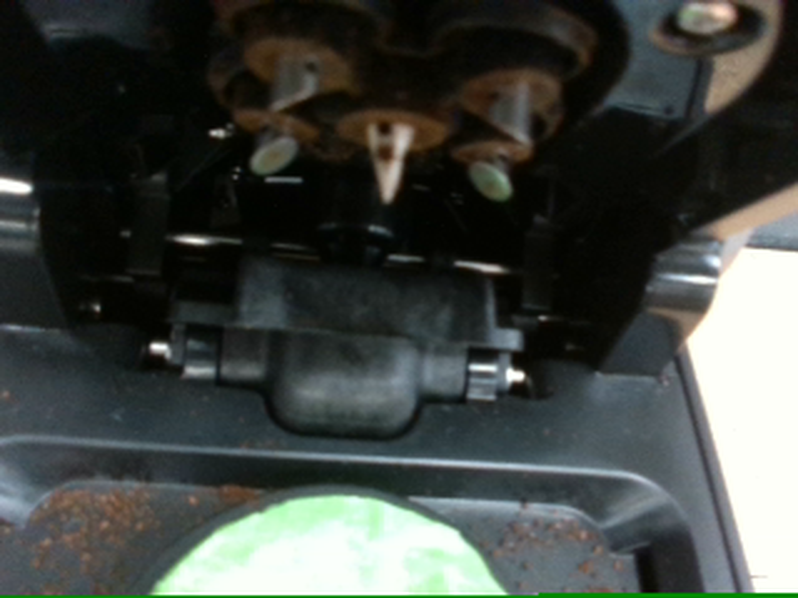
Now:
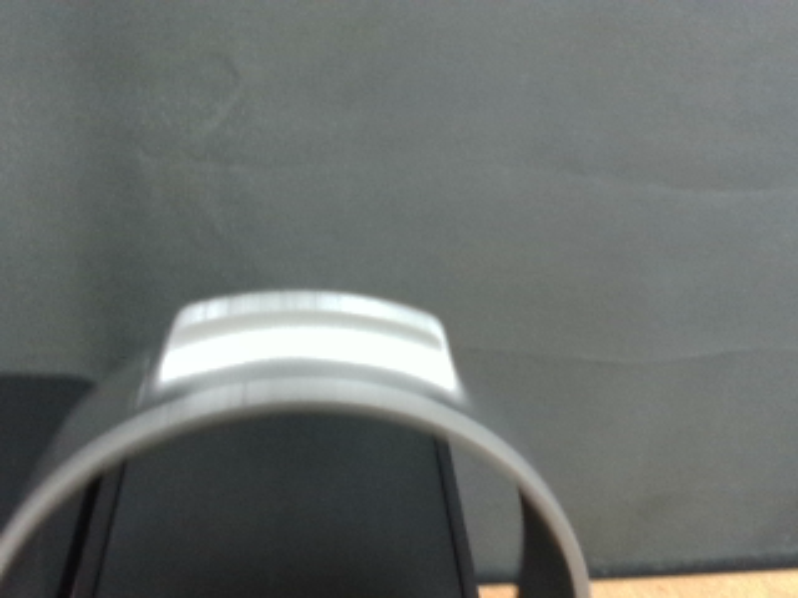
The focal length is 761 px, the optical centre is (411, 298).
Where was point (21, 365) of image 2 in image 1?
out of view
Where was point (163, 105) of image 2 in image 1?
out of view
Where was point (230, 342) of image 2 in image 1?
out of view
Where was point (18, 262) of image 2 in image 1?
out of view
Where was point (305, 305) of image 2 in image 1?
out of view
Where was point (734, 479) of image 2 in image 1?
out of view
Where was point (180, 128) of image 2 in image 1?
out of view
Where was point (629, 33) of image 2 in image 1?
out of view
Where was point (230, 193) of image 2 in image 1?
out of view
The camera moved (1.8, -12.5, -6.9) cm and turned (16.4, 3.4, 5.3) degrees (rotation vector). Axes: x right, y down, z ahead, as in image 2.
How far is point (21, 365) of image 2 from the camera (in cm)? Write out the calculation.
Same point in image 1: out of view, so can't triangulate
Depth ≈ 44.7 cm
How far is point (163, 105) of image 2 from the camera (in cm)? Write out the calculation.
Same point in image 1: out of view, so can't triangulate
Depth ≈ 37.5 cm
